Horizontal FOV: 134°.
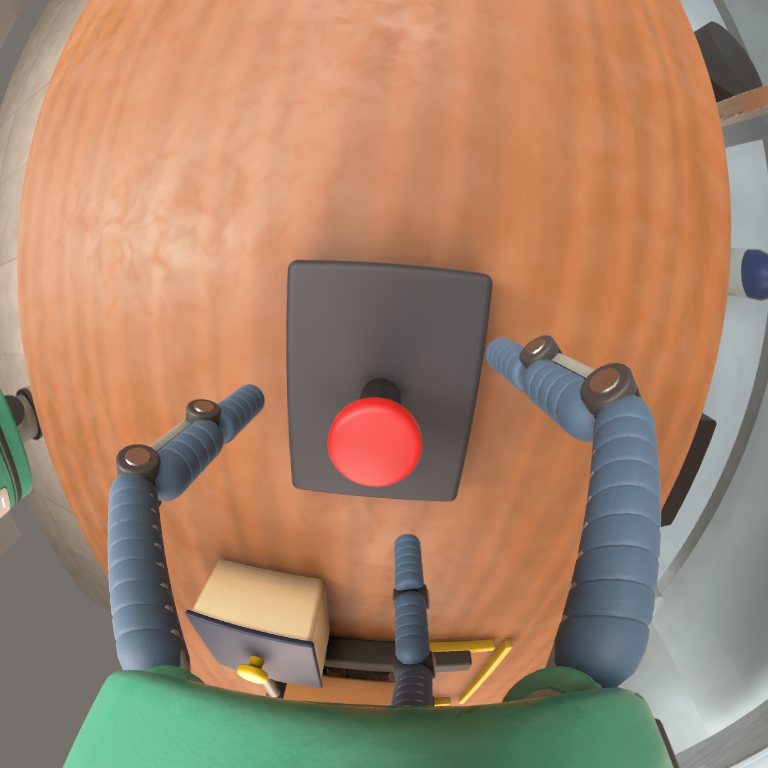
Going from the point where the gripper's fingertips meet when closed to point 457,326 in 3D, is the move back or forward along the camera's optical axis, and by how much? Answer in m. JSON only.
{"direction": "forward", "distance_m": 0.032}

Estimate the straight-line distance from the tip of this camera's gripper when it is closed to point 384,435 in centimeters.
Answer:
2.2

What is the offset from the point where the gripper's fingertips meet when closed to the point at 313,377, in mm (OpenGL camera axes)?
(-46, 34, -46)

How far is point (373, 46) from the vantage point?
0.166 meters

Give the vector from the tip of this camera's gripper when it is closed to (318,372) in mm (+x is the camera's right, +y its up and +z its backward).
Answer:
(-43, 37, -44)

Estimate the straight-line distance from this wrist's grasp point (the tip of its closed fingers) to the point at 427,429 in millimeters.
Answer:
62

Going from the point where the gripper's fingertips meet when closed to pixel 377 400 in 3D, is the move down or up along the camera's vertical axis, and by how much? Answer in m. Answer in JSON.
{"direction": "up", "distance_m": 0.022}

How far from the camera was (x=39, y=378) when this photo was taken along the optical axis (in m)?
0.272

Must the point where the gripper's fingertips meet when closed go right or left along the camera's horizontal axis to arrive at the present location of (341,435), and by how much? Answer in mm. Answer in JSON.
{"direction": "left", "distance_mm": 20}

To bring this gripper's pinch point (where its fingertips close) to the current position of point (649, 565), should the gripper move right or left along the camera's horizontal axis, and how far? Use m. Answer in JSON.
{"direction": "right", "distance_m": 0.040}

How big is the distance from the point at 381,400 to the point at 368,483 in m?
0.041

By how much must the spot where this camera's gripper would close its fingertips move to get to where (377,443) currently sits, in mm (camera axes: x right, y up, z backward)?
(-4, 3, 19)

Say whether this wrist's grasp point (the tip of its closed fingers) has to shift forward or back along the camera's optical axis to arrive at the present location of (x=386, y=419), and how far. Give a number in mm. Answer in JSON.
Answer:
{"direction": "back", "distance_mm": 23}

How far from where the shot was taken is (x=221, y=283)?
0.771 ft

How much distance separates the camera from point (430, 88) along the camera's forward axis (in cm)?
18.0

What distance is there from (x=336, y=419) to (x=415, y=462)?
0.041 m

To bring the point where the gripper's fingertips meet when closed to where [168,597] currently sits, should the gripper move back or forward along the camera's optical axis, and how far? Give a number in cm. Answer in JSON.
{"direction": "back", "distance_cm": 11.5}

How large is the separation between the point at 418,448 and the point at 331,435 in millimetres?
40

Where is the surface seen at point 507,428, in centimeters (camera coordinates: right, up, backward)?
(10.6, -3.8, -26.6)

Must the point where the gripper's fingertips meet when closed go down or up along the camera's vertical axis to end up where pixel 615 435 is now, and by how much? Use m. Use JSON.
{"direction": "up", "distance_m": 0.019}
